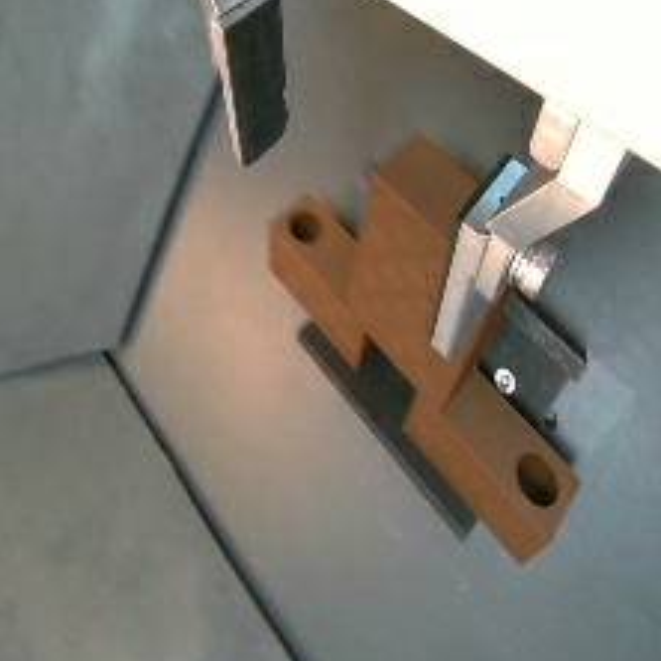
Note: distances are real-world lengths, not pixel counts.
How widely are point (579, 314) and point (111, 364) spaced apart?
360mm

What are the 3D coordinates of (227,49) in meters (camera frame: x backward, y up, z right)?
(-0.137, 0.063, -0.031)

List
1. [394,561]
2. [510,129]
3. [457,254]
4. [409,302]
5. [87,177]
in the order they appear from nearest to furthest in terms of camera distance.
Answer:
[457,254], [409,302], [510,129], [394,561], [87,177]

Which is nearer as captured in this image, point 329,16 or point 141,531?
point 329,16

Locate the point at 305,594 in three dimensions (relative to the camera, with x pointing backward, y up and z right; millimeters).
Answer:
(-318, -135, -17)

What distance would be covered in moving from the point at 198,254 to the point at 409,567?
0.725 feet

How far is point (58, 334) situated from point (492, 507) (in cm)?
34.3

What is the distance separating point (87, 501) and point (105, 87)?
229 millimetres

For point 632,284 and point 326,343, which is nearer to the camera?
point 632,284

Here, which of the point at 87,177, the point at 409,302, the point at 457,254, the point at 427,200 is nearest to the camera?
the point at 457,254

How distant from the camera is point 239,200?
12.90 inches

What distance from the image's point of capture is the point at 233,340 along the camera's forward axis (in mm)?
336

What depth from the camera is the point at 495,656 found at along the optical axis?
0.851 ft

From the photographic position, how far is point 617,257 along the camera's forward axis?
0.223m

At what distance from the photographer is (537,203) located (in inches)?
3.75

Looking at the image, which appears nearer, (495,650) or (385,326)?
(385,326)

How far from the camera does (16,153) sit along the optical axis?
32.2cm

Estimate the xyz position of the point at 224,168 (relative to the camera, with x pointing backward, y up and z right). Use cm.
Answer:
(-33.3, 8.8, -7.6)

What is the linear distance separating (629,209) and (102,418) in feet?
1.234

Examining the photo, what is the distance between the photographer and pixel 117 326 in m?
0.378

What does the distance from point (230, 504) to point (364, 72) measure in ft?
0.800

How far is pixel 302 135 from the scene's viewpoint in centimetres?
30.1

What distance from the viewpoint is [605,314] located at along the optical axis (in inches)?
8.91
